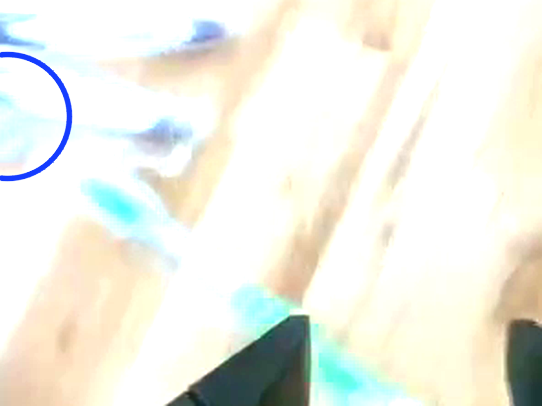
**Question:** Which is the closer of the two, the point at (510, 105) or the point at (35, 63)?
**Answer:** The point at (510, 105)

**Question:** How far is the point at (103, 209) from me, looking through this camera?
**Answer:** Roughly 8.1 in

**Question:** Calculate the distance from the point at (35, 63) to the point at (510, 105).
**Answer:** Roughly 6.7 in

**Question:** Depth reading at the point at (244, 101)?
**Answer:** Roughly 8.6 in

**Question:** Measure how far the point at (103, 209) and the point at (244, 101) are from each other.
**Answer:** Roughly 2.4 in

